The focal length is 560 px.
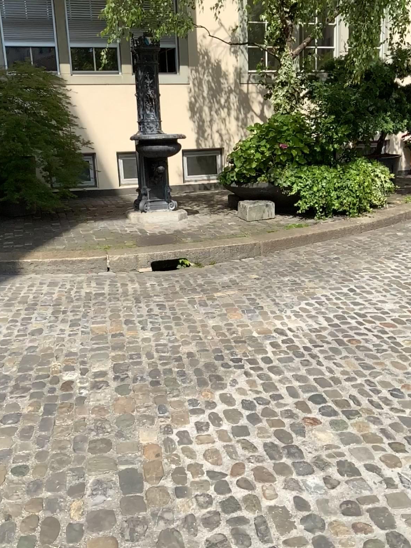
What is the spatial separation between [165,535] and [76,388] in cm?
120

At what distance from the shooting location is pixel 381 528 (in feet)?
6.00

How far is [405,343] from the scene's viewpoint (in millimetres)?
3322

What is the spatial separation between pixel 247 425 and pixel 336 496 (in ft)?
1.90

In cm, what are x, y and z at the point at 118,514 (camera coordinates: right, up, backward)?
(-30, -84, -191)

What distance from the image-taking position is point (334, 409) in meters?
2.58

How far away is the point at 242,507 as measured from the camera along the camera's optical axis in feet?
6.36

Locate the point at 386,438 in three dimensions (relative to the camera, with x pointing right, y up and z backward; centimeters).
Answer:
(77, -70, -233)

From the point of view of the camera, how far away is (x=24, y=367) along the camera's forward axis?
10.3 feet

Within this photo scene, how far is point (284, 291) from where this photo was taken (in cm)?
454

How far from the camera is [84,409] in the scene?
264 cm

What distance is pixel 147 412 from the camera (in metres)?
2.61

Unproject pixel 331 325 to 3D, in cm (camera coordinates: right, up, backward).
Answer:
(83, -34, -367)

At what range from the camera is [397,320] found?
3.75 metres

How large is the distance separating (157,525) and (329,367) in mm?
1466

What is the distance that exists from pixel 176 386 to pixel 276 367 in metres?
0.57
